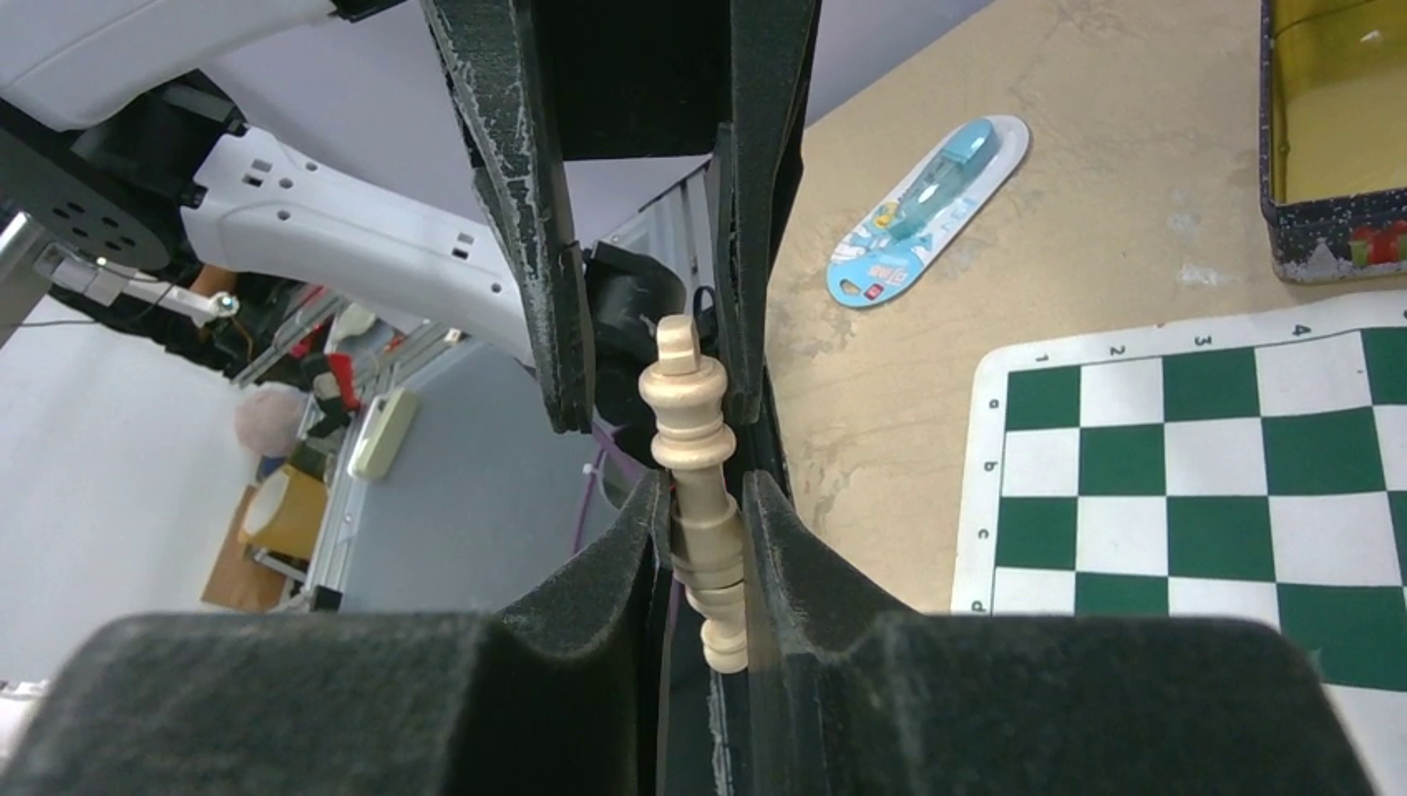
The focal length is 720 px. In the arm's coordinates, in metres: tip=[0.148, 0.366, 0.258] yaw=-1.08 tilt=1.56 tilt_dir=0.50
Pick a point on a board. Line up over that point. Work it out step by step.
Board: pixel (1185, 471)
Spot straight below the gripper: (709, 482)
Error right in the picture ≈ 0.084 m
Error up in the picture ≈ 0.094 m
Picture right, in the arm's axes = (cos(yaw), sin(yaw)) = (cos(-1.08), sin(-1.08)) = (0.471, -0.882)
Picture up, in the arm's axes = (-sin(yaw), cos(yaw)) = (0.882, 0.471)
Move = error right * picture right + error up * picture up = 0.084 * (0.471, -0.882) + 0.094 * (0.882, 0.471) = (0.122, -0.030) m
Goal = tip + move = (0.148, 0.366) + (0.122, -0.030) = (0.270, 0.336) m
Length of the move = sqrt(0.122^2 + (-0.030)^2) = 0.126 m
Already lined up (within 0.02 m)? 0.126 >= 0.02, so no
